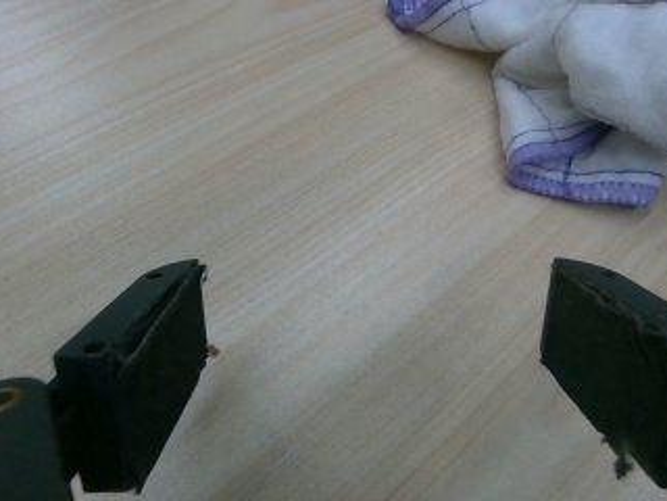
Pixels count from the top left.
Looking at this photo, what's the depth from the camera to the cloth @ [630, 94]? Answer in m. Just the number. 0.137
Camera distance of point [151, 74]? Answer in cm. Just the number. 16.2
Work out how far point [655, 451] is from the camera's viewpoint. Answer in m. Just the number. 0.064
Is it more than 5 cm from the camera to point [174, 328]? yes
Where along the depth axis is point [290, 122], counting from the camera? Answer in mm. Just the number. 156
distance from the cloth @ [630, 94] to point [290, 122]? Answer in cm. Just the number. 10.8
